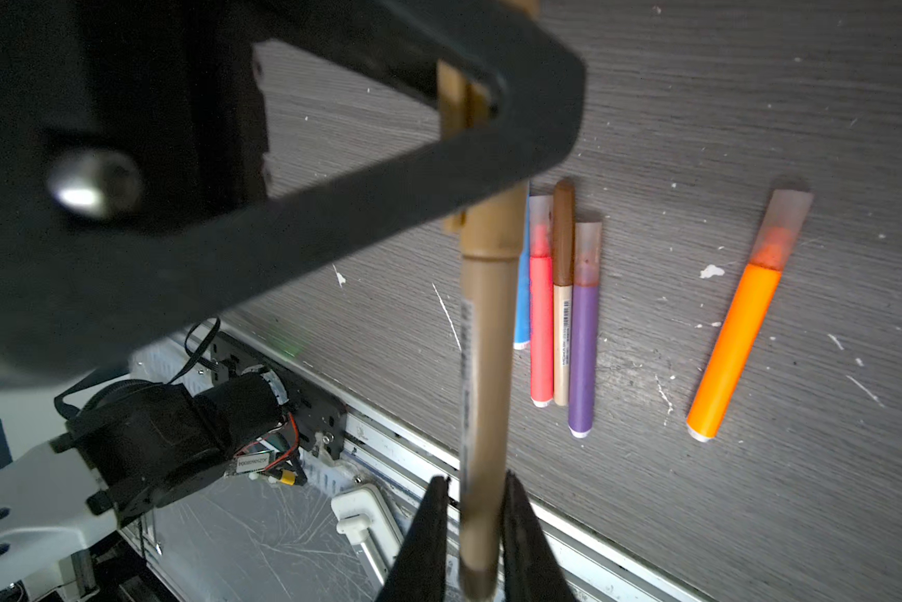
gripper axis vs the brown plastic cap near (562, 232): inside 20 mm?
no
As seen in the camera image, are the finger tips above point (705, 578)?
Yes.
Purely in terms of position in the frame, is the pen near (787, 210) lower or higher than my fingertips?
The pen near (787, 210) is higher in the frame.
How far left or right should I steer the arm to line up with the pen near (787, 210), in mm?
Something like 150 mm right.
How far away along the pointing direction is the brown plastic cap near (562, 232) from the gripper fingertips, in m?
Roughly 0.140 m.
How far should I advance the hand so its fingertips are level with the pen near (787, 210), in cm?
Approx. 10.2 cm.
